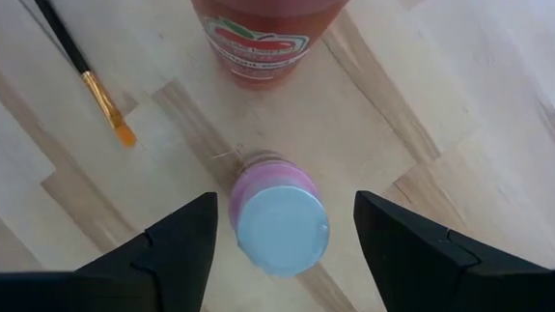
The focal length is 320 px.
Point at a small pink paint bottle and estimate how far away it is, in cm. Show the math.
Location: (277, 212)
Opposite edges: (235, 230), (319, 198)
Size in the image = √((319 − 235)² + (230 − 198)²) = 90 px
Physical size ≈ 2.5 cm
Depth = focal length × physical size / size in the image = 320 × 2.5 / 90 = 8.9 cm
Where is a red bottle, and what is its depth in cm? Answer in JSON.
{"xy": [266, 19], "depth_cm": 6.6}
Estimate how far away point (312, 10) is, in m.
0.064
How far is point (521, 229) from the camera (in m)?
0.200
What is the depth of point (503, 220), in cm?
19.9
